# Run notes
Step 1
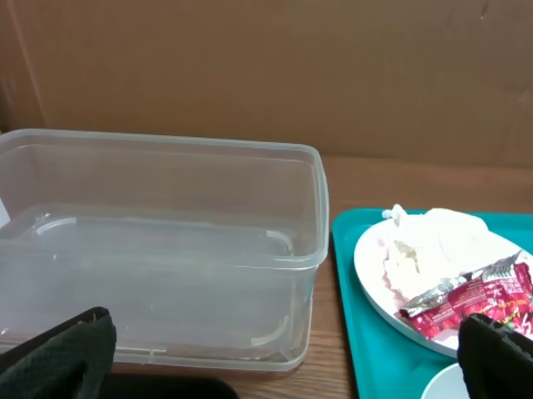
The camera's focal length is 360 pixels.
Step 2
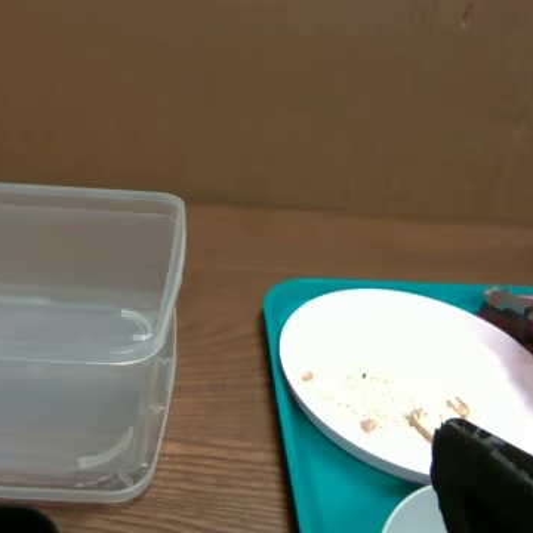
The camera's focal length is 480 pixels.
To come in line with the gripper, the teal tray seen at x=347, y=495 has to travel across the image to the left.
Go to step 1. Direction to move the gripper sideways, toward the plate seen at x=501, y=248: right.
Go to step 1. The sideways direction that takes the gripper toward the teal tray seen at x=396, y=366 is right.
